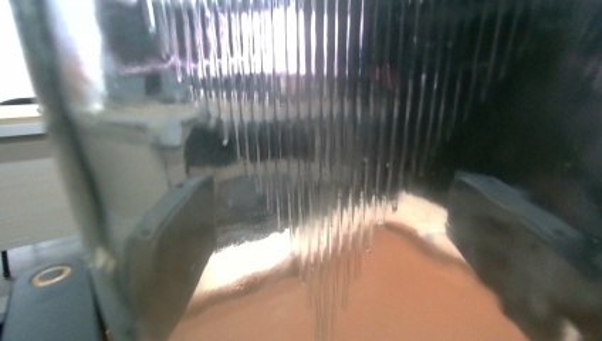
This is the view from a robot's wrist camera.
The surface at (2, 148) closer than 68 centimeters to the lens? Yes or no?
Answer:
No
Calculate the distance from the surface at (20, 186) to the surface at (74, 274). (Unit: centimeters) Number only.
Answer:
143.1
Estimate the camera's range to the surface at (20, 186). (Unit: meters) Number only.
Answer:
1.112
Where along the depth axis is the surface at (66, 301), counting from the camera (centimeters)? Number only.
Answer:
5.8
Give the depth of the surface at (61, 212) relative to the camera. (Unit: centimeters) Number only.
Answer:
119.6
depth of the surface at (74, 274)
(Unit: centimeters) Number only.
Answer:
6.4
